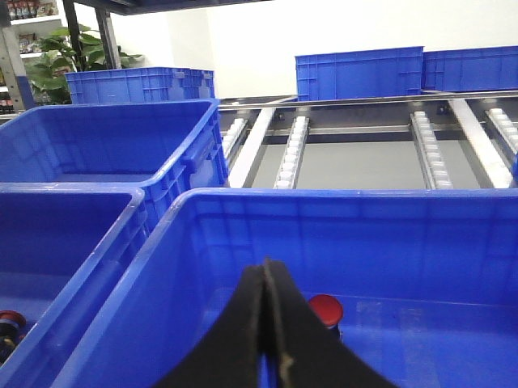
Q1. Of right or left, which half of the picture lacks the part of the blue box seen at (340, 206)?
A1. left

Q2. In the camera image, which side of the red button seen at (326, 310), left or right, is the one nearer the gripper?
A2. left

